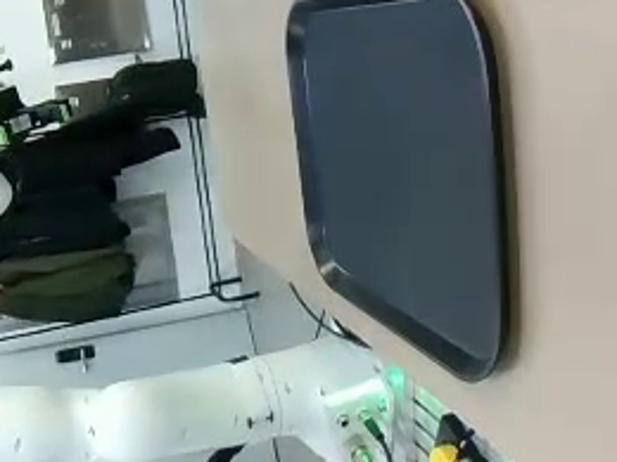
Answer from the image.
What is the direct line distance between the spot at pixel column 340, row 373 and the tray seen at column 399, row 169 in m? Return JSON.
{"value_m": 0.49}
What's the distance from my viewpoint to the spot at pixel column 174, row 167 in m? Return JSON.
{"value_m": 4.32}
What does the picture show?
It shows an empty dark tray on a light tan tabletop, with a white robot arm and some dark clothing in view.
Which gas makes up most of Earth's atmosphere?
Nitrogen makes up most of Earth's atmosphere.
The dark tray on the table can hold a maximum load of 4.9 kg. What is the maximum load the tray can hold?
The tray can hold a maximum load of 4.9 kg.
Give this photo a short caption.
Empty dark tray on a table
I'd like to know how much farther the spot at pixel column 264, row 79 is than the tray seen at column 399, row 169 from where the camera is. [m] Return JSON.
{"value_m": 0.28}
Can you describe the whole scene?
The view is turned on its side, with a dark tray with raised edges lying on a light tan table. A white robot arm with a green light stretches along the bottom of the picture. Dark garments and a pale wall or cabinet are visible on the left.
